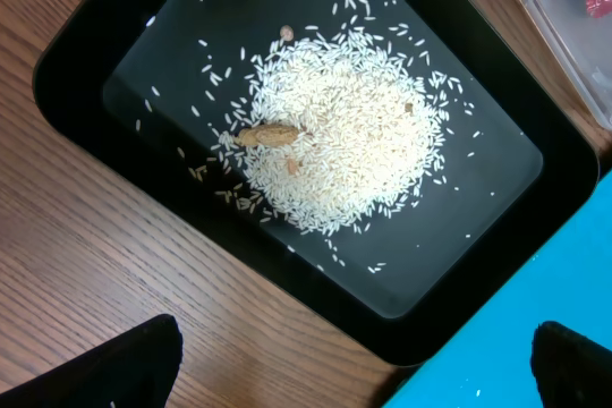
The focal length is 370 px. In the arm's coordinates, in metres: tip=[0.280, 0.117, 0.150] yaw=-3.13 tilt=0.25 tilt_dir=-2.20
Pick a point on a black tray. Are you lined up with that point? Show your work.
Black tray: pixel (404, 322)
Spot straight below the gripper: (320, 197)
Gap right in the image ≈ 0.061 m
Gap up in the image ≈ -0.097 m
Image right, in the arm's axes = (cos(yaw), sin(yaw)) = (cos(-3.13), sin(-3.13)) = (-1.000, -0.012)
Image up, in the arm's axes = (-sin(yaw), cos(yaw)) = (0.012, -1.000)
Move = gap right × image right + gap up × image up = 0.061 × (-1.000, -0.012) + (-0.097) × (0.012, -1.000) = (-0.062, 0.096) m
Goal = tip + move = (0.280, 0.117) + (-0.062, 0.096) = (0.218, 0.213) m
Length of the move = √((-0.062)² + 0.096²) = 0.114 m
Lined up (within 0.02 m)? 0.114 ≥ 0.02, so no
